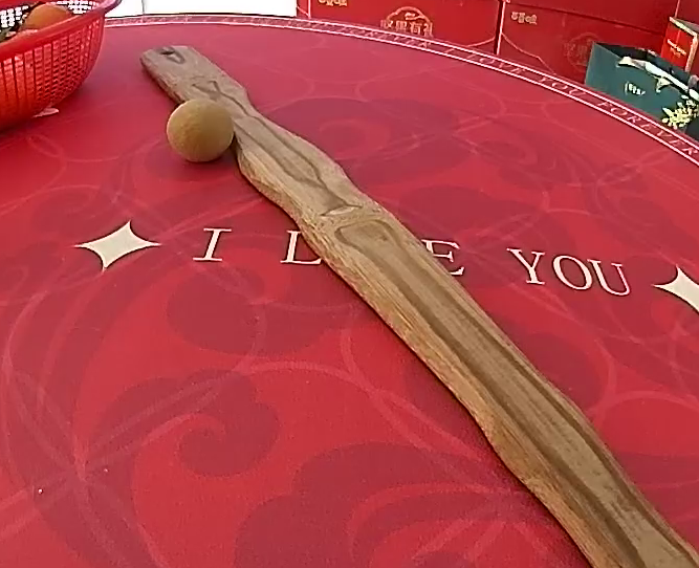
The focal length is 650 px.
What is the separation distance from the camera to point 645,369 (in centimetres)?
16.8

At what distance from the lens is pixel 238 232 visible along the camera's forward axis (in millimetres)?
207

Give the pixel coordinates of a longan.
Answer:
(199, 130)

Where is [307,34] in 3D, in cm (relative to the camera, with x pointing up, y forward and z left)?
(16.6, 40.4, 2.5)

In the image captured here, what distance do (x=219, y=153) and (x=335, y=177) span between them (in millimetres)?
50

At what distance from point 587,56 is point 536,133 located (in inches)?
46.74

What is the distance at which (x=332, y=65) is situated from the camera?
0.351m

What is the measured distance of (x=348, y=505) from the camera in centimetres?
12.7

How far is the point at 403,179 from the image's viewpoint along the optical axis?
0.242m

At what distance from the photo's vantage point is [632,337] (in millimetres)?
179

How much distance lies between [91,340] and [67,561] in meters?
0.067

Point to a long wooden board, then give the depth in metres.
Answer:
[470, 381], 0.147 metres

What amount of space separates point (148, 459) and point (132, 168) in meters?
0.145

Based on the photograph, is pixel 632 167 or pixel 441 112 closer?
pixel 632 167

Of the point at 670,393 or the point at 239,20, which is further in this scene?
the point at 239,20

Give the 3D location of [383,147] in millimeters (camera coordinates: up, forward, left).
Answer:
(57, 264, -14)

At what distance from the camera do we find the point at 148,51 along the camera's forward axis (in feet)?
1.149

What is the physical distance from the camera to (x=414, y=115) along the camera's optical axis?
0.296 m

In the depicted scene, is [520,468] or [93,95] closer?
[520,468]
